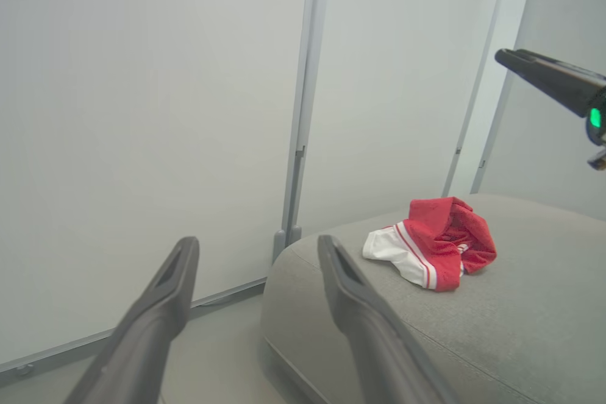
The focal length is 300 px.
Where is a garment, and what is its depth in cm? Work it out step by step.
Location: (438, 244)
Endpoints: (408, 218), (458, 283)
Apparent size = √((458 − 408)² + (283 − 218)²) = 82 px
Actual size ≈ 13.3 cm
Depth = focal length × actual size / apparent size = 300 × 13.3 / 82 = 48.7 cm
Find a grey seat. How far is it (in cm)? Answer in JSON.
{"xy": [535, 337], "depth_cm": 36.0}
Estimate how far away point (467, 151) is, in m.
1.46
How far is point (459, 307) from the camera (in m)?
0.41
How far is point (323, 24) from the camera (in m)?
0.81
